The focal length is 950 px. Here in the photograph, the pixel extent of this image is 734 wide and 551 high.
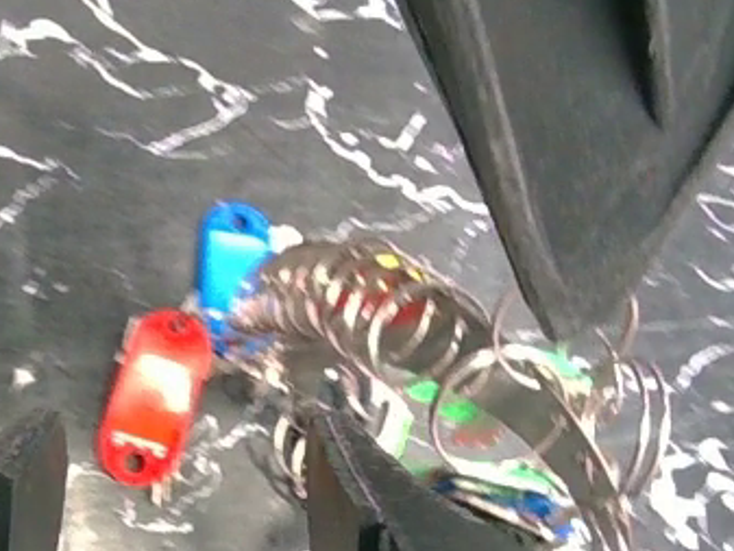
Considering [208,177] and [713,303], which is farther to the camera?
[713,303]

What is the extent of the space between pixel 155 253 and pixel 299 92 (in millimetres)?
79

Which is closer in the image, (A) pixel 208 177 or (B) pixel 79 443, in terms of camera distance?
(B) pixel 79 443

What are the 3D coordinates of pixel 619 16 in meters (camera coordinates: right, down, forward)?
(0.030, -0.031, 0.120)

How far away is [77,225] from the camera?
10.35 inches

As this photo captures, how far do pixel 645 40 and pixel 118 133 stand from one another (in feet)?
0.629

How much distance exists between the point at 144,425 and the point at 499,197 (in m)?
0.140

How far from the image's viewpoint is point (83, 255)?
0.261 meters

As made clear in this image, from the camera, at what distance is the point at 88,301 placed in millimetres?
258

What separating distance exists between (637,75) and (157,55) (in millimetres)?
200

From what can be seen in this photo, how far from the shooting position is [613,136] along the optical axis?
0.424 ft

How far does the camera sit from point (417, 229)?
1.057 feet

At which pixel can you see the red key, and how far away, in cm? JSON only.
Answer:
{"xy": [151, 395], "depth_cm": 23.9}

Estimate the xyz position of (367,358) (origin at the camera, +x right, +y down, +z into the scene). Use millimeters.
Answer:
(-1, 16, 183)

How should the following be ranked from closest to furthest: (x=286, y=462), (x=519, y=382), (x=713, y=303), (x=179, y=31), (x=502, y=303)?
(x=519, y=382) < (x=286, y=462) < (x=179, y=31) < (x=502, y=303) < (x=713, y=303)

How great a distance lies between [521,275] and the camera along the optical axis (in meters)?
0.140

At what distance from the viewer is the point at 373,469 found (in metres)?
0.111

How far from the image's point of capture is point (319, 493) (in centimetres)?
12.4
